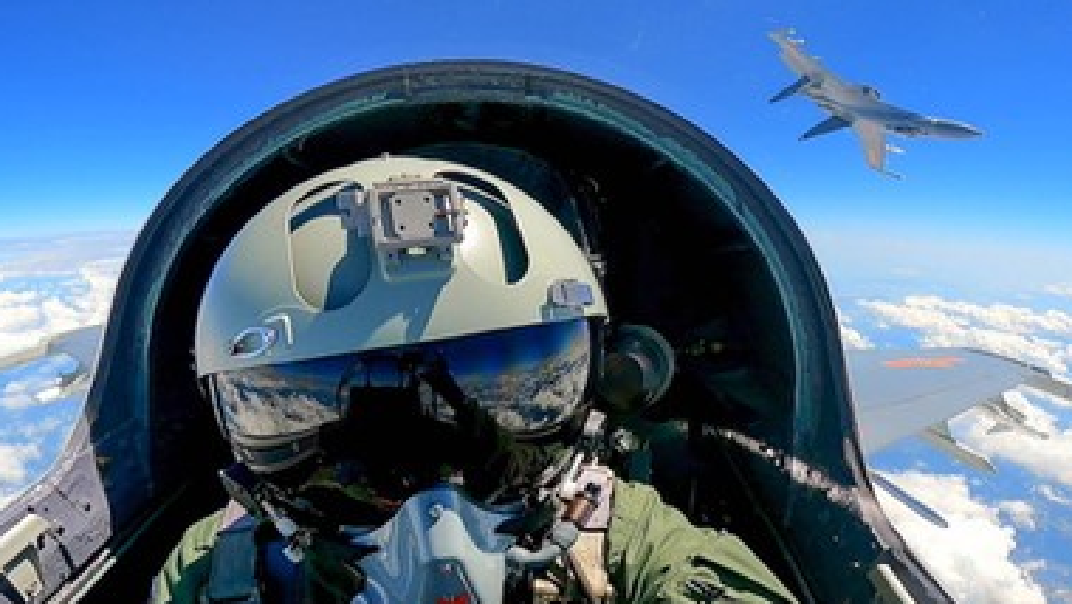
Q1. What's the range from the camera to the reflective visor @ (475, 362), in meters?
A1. Maybe 0.578 m.

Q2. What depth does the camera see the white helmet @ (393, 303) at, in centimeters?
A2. 56.6 cm, roughly.

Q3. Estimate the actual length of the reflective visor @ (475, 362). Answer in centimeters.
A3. Looks like 25.4 cm.

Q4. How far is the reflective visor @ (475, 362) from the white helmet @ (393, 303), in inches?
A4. roughly 2.6 in

